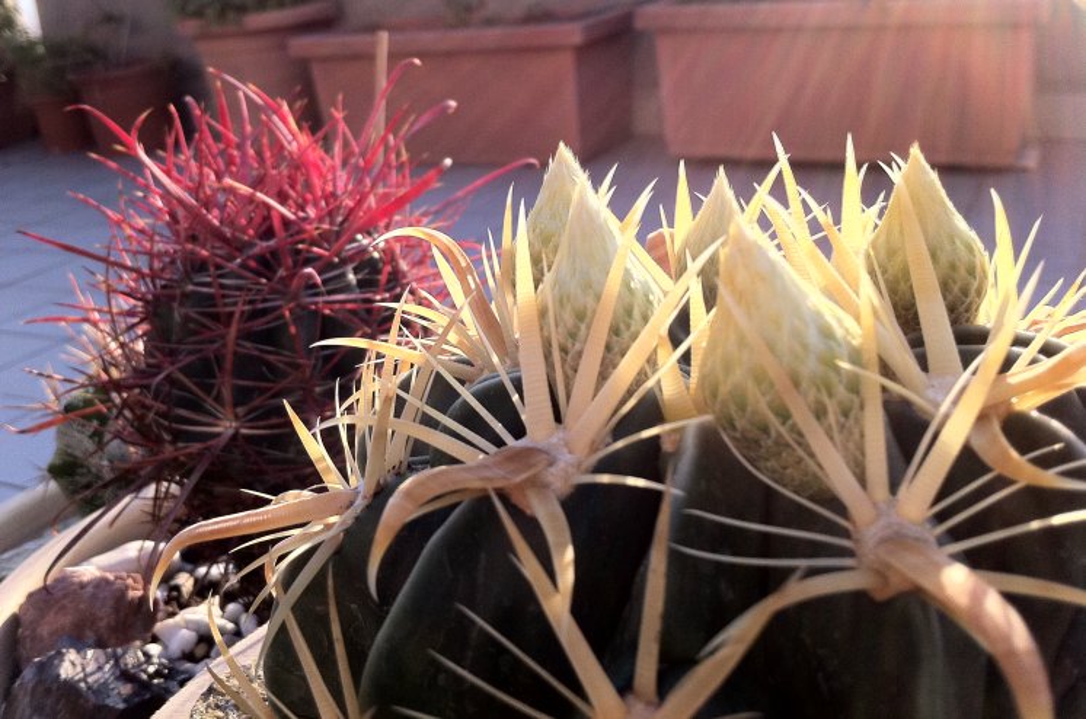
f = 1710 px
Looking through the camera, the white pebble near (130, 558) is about 59.5 centimetres away.
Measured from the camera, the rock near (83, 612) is 54.2 centimetres away.
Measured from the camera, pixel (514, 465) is 32.5 centimetres away.
